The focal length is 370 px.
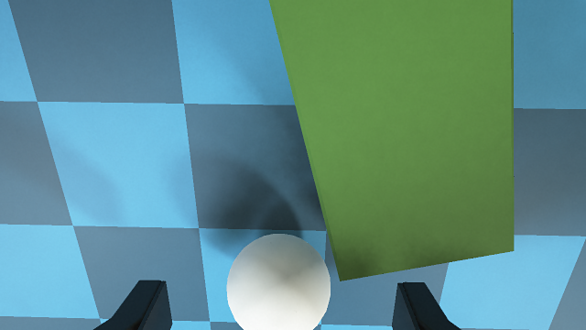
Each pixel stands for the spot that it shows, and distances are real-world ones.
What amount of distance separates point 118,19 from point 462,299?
0.592ft

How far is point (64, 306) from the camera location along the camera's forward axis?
0.580 feet

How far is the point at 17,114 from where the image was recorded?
0.137m

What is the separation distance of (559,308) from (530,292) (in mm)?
18

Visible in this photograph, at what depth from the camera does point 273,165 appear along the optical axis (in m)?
0.143

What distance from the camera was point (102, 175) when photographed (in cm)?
14.7

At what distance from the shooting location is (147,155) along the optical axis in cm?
14.2

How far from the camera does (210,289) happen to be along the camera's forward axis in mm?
170

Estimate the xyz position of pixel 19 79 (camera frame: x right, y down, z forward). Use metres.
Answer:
(-0.097, -0.031, 0.131)

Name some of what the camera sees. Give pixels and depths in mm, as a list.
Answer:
- block (406,126): 73 mm
- ball (278,284): 123 mm

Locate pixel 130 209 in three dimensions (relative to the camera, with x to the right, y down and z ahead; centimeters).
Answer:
(-6.8, 1.8, 15.3)

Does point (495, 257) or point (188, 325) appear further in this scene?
point (188, 325)

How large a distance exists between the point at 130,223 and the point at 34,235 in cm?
4.4

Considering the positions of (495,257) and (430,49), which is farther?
(495,257)

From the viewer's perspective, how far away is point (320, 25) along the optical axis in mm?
66

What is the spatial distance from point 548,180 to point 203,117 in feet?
0.439

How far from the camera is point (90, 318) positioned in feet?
0.590

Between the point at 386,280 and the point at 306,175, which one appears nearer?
the point at 306,175
